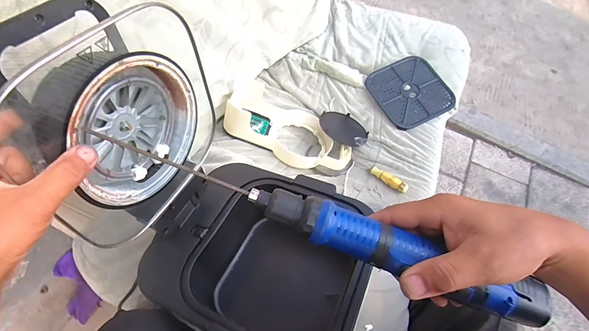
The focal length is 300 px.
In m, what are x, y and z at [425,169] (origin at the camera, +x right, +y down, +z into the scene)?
(0.341, 0.009, 0.774)

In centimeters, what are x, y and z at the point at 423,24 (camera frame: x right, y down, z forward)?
(42.0, -46.0, 96.9)

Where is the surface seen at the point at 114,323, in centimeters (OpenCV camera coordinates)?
(-25.7, 22.5, 42.5)

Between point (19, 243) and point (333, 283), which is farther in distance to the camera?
point (333, 283)

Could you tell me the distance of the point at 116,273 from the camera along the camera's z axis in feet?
1.856

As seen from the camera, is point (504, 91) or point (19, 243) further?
point (504, 91)

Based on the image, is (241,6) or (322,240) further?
(241,6)

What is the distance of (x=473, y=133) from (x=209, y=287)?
1274mm

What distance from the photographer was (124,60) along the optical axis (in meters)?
0.303

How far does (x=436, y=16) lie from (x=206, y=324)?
187.3cm

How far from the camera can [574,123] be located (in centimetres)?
138.7

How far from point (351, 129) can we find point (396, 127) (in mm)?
133

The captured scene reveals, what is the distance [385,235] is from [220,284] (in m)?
0.385

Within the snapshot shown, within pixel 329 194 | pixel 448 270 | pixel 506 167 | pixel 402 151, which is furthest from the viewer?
pixel 506 167

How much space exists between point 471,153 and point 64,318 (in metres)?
1.565

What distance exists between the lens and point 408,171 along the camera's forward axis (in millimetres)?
773

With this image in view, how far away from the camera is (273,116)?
32.44 inches

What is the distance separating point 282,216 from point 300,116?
0.602m

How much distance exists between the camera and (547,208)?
1207 millimetres

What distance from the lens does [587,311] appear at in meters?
0.300

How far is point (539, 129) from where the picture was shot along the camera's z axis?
1.342 metres

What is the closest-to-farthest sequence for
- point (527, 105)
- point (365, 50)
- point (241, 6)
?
point (241, 6) < point (365, 50) < point (527, 105)

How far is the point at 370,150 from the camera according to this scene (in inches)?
31.96
